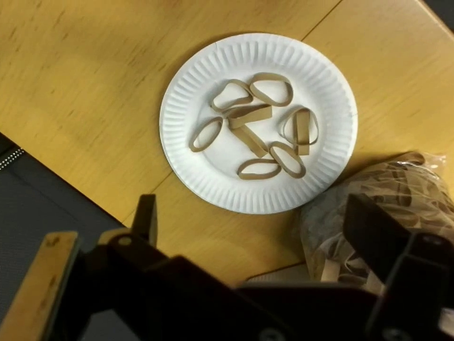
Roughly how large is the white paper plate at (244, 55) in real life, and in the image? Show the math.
True size ≈ 22.7 cm
Opposite edges: (161, 111), (356, 135)
Apparent size = √((356 − 161)² + (135 − 111)²) = 196 px
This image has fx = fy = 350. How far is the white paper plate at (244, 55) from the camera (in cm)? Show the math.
Distance from the camera = focal length × true size / apparent size = 350 × 22.7 / 196 = 40.5 cm
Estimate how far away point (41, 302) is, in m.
0.09
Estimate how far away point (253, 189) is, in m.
0.45
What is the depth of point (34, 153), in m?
0.51
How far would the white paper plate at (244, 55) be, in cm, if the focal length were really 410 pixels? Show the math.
Distance from the camera = focal length × true size / apparent size = 410 × 22.7 / 196 = 47.5 cm
